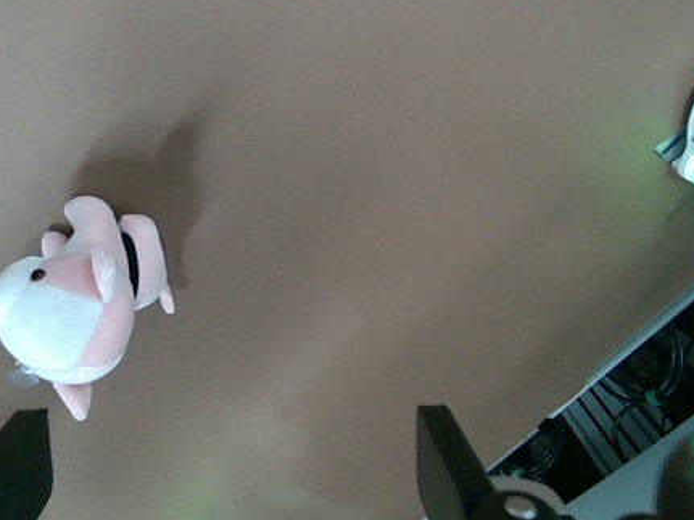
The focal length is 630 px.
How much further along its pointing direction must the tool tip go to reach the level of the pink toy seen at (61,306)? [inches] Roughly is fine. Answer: 12
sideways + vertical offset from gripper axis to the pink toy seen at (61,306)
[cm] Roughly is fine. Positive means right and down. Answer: -14, 6
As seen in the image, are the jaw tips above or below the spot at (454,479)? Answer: above
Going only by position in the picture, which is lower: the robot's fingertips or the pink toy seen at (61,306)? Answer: the robot's fingertips
